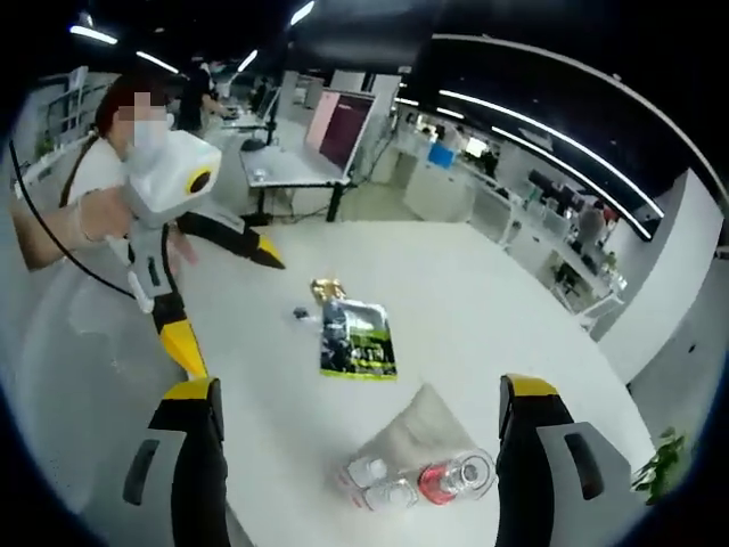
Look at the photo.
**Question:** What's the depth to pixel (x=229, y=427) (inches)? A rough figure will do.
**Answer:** 9

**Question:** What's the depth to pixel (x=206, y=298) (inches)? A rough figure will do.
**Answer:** 14

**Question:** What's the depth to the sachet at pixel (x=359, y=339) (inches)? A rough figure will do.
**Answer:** 15

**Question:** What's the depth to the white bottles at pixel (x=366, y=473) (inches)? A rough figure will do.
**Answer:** 5

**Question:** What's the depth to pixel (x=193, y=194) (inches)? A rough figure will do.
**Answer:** 6

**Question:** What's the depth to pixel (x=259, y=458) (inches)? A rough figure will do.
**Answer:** 8

